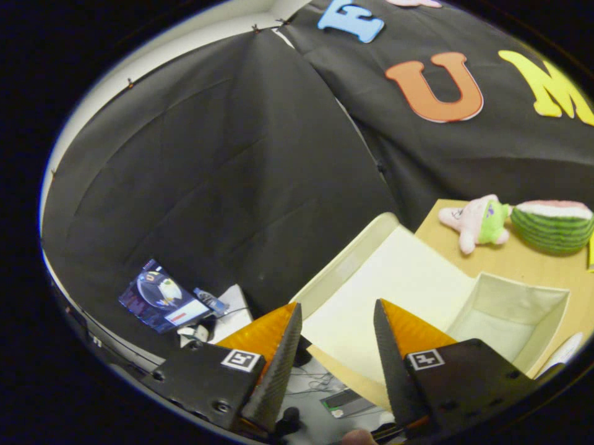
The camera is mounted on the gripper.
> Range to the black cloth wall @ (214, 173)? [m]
0.751 m
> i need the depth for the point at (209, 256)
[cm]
86.0 cm
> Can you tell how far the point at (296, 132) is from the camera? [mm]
733 mm
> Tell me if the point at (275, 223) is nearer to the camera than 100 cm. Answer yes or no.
yes
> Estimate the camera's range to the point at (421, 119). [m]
0.541 m
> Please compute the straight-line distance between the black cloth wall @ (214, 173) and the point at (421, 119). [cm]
82.0 cm
